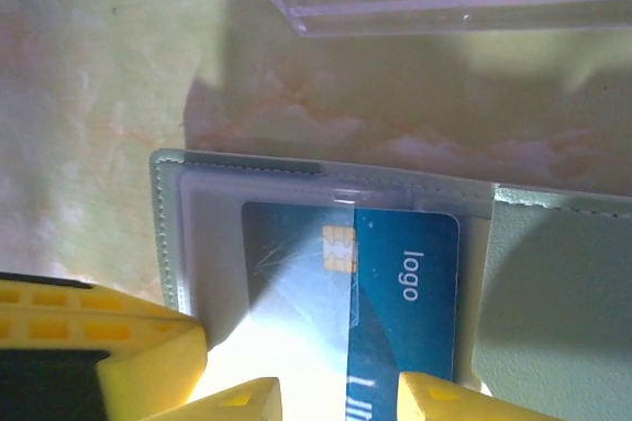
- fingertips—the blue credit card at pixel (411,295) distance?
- 2.7 cm.
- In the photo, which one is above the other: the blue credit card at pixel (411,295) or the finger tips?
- The blue credit card at pixel (411,295).
